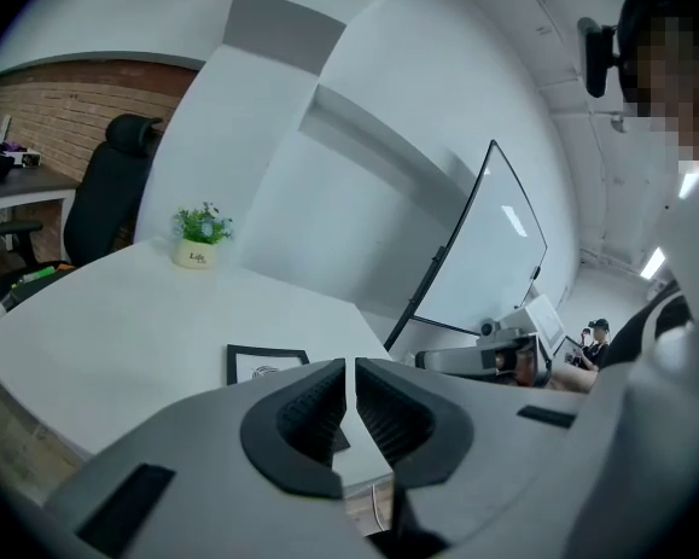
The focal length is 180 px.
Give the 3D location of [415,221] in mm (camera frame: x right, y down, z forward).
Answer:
(360, -312, 923)

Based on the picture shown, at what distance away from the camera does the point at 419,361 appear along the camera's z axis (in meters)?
0.178

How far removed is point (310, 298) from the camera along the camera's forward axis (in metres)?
0.642

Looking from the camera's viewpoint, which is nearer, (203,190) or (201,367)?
(201,367)

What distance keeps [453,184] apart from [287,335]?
3.085 ft

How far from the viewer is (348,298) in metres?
0.971

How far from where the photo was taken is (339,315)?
62.8cm

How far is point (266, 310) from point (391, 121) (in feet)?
2.609

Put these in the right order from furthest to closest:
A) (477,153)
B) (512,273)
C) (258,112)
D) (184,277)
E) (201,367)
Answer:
(512,273) > (477,153) > (258,112) > (184,277) > (201,367)

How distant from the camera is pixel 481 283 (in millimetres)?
838

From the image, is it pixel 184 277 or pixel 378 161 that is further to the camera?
pixel 378 161

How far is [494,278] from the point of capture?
86.9cm

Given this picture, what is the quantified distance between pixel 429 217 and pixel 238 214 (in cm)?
92.2

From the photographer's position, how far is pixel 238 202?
49.9cm

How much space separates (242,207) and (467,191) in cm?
100.7

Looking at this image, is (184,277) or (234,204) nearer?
(184,277)

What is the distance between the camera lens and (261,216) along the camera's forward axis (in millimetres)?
698

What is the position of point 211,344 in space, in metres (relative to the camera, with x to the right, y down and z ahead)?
(-0.236, 0.115, 0.263)

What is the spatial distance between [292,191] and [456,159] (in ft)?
2.552

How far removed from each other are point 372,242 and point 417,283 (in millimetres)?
410

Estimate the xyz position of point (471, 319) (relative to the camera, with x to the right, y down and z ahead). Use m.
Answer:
(0.698, 0.236, 0.926)

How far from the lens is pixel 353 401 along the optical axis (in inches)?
12.05

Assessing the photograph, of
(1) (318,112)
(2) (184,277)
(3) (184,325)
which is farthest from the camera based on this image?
(1) (318,112)
